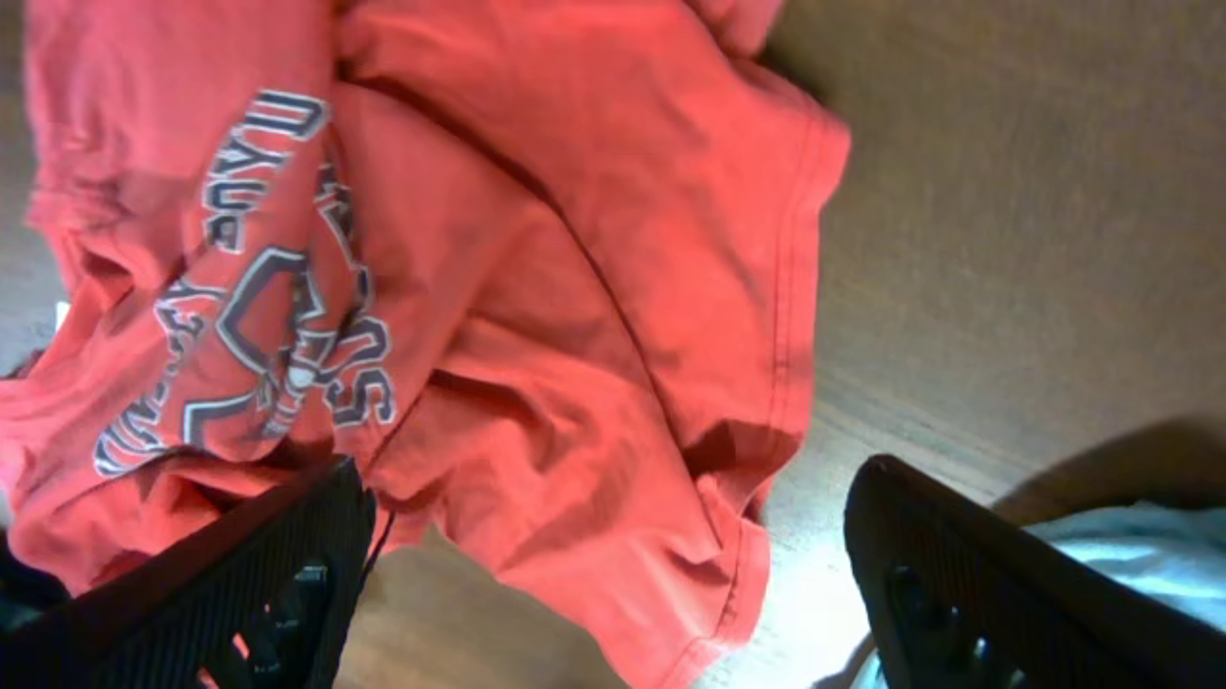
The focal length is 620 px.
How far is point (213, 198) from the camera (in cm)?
31.0
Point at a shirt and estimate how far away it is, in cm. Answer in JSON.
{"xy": [539, 288], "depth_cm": 31.7}
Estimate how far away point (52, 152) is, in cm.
35.0
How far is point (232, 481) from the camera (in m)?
0.336
